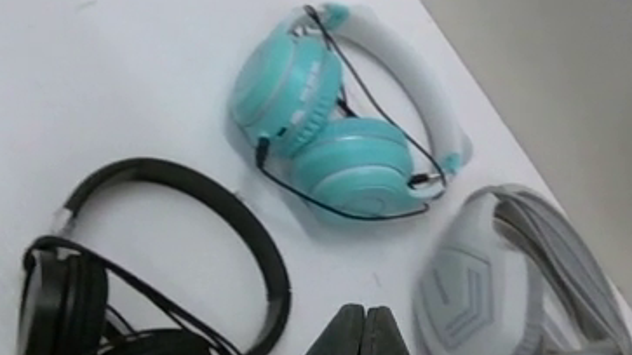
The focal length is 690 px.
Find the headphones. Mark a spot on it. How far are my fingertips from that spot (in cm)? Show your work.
Where the fingertips would meet: pixel (364, 321), depth ~ 14.9 cm
Headphones: pixel (75, 343), depth ~ 32.1 cm
Ahead = object depth - fingertip depth = 32.1 - 14.9 = 17.2 cm
Right of the fingertips ~ -14.3 cm
Down from the fingertips ~ 3.3 cm
Straight-line distance = sqrt(ahead**2 + right**2 + down**2) = sqrt(17.2**2 + (-14.3)**2 + 3.3**2) = 22.6 cm
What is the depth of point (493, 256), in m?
0.47
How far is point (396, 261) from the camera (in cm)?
53.0
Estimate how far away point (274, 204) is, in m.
0.48
